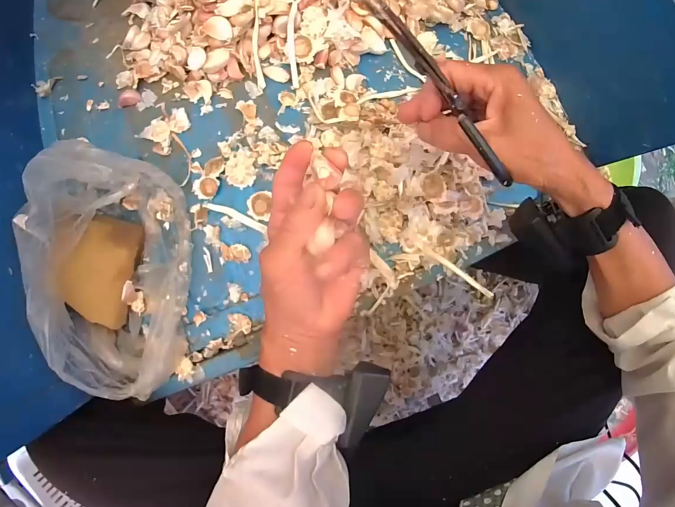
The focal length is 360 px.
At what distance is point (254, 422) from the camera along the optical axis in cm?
24.7

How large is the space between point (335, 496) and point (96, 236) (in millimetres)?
306

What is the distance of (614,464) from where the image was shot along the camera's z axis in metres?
0.253

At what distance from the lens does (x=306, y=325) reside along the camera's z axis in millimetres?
244

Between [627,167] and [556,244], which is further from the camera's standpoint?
[627,167]

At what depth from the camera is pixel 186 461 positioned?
25.6 centimetres

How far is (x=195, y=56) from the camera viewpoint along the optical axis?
0.978 ft

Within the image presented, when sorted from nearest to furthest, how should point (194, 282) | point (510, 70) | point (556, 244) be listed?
1. point (510, 70)
2. point (556, 244)
3. point (194, 282)

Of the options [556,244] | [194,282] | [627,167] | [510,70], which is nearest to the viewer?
[510,70]

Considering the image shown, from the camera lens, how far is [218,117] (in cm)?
32.9

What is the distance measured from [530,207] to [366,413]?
21.1 cm

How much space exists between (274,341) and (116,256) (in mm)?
169

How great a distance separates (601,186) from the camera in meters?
0.194

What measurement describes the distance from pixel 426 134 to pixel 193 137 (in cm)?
22.9

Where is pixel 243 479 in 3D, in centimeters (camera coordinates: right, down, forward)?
(-6.6, 16.5, 21.8)

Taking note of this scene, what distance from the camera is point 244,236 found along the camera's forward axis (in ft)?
1.084

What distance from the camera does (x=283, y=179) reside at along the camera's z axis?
0.239m

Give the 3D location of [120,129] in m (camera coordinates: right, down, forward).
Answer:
(-0.231, -0.133, 0.318)

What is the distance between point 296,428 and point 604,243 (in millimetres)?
255

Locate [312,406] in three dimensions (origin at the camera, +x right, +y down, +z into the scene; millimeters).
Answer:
(-17, 105, 232)

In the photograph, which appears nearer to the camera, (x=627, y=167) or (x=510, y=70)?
(x=510, y=70)

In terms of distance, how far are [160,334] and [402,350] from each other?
37.5 centimetres
